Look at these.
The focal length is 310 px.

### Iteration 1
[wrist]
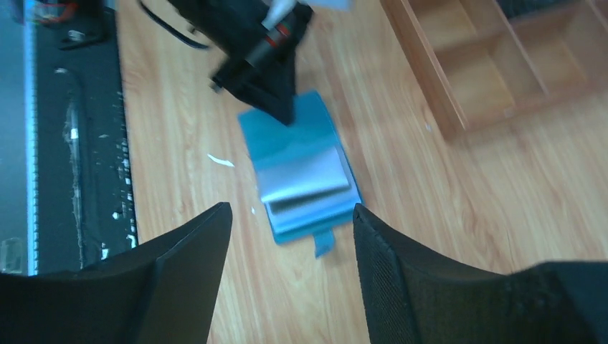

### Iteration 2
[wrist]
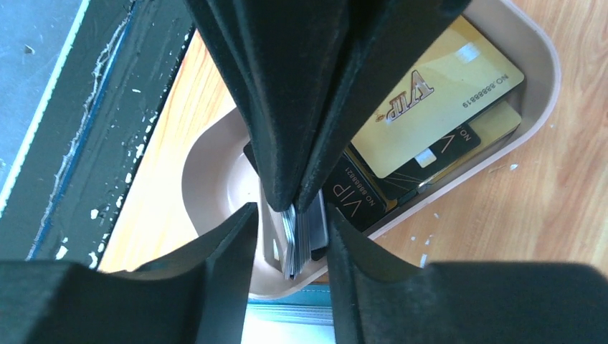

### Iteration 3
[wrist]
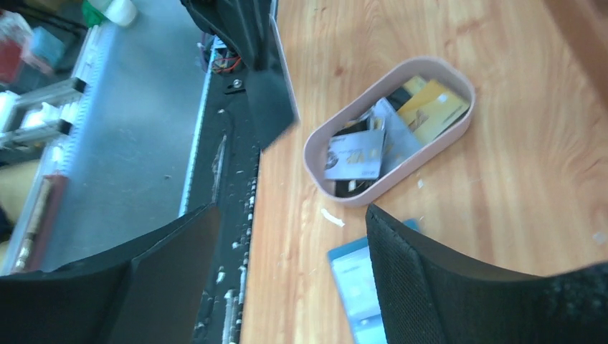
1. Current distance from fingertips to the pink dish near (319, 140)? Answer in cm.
~24.1 centimetres
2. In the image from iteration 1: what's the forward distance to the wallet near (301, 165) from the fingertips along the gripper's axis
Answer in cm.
~14.0 centimetres
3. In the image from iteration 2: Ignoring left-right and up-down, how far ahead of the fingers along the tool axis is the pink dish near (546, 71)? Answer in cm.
~3.7 centimetres
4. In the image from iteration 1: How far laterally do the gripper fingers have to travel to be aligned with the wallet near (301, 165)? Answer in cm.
0.6 centimetres right
